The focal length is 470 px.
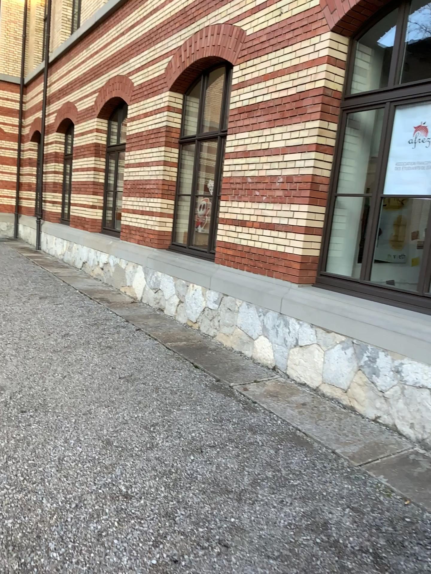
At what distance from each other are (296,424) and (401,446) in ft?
2.46

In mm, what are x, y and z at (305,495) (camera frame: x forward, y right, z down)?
(2701, 515, 1223)

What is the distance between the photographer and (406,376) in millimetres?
3525

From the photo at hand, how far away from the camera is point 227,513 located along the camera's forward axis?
8.15 feet

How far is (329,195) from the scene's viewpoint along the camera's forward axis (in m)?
4.63

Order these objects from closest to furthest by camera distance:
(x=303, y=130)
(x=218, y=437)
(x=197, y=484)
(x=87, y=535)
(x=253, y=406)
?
1. (x=87, y=535)
2. (x=197, y=484)
3. (x=218, y=437)
4. (x=253, y=406)
5. (x=303, y=130)

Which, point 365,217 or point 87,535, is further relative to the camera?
point 365,217

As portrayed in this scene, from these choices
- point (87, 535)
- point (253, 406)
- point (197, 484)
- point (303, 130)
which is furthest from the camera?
point (303, 130)

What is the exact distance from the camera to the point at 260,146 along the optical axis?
16.2 feet

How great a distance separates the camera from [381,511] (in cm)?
261

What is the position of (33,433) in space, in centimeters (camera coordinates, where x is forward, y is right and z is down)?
(316, -120, 101)

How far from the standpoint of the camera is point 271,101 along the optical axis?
4863mm

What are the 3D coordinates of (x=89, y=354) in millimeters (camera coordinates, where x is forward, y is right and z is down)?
(4832, -1270, 749)

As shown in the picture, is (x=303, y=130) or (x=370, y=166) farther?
(x=303, y=130)

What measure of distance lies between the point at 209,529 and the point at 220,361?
2.60 m

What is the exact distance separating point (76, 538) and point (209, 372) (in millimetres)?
2480

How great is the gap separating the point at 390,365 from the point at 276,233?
1811 millimetres

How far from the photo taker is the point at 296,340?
14.9ft

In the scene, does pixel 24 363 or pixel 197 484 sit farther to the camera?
pixel 24 363

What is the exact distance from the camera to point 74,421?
337 centimetres

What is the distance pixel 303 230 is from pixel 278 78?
1.58 meters

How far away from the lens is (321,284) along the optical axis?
4.58 meters

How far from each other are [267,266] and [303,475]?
244 cm
